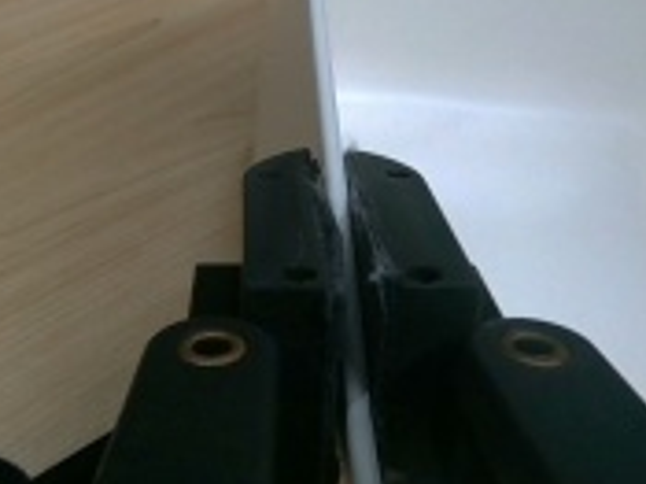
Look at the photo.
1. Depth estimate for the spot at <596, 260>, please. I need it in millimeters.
278
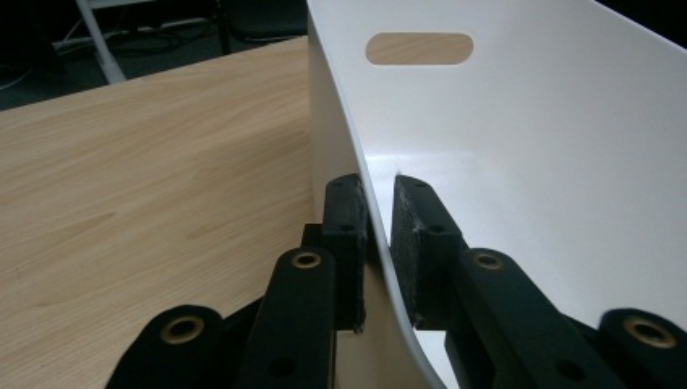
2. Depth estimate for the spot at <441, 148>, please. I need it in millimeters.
315
